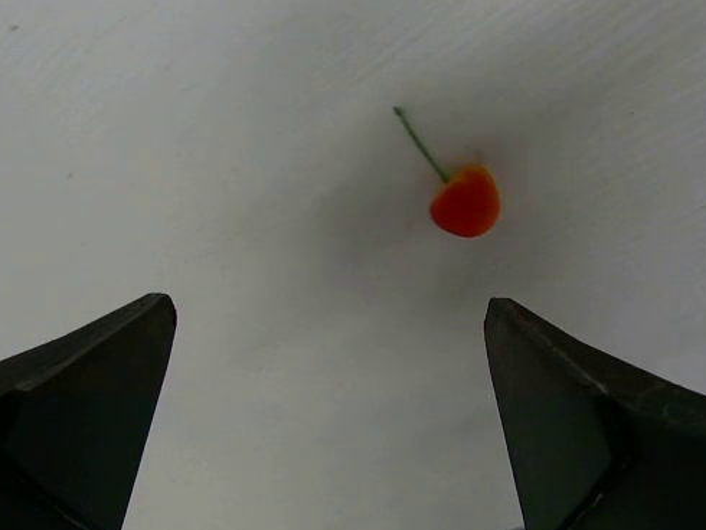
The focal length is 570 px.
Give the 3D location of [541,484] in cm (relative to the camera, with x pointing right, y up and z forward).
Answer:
(3.6, -4.2, 10.9)

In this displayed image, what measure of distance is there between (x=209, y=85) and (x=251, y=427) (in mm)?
184

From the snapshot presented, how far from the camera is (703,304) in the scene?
23.0 centimetres

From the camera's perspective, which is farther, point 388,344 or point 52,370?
point 388,344

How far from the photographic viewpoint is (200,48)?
0.202 metres

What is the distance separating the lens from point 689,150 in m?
0.198

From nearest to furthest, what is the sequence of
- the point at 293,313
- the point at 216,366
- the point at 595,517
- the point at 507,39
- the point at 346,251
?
the point at 595,517, the point at 507,39, the point at 346,251, the point at 293,313, the point at 216,366

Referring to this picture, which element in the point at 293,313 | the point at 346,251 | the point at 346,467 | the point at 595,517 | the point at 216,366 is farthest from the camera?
the point at 346,467

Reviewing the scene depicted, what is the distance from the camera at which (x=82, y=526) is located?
0.337 ft

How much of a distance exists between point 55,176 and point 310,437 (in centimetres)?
18.0

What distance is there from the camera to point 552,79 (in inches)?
7.54

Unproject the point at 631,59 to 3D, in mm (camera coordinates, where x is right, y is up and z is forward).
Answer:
(92, 68, 185)

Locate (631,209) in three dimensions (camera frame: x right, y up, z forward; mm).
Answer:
(105, 21, 213)

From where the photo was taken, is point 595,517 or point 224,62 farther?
point 224,62

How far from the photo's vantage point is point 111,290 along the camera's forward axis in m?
0.270

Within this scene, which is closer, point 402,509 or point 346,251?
point 346,251

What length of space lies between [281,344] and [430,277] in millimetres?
81

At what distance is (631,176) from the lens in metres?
0.206

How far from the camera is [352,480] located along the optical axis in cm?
32.1

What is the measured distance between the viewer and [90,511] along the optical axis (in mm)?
105

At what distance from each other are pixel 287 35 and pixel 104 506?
156mm

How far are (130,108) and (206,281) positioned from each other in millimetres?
82

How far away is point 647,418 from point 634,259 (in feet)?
0.561
